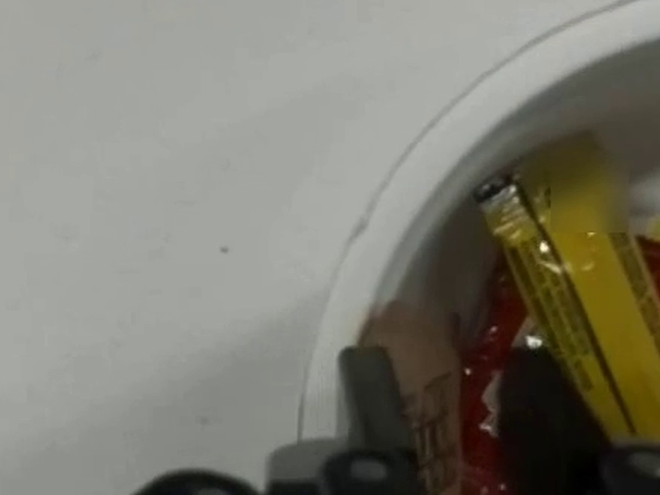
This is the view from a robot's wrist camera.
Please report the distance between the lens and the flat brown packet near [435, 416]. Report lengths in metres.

Close to 0.205 metres.

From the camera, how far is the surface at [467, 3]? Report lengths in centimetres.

Close to 23.4 centimetres.

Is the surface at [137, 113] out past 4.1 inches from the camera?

yes

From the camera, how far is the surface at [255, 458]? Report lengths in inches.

Maybe 9.3 inches.

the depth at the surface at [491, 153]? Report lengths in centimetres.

It's roughly 19.5 centimetres from the lens.

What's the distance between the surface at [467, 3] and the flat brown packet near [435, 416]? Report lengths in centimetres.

They're about 8.8 centimetres apart.

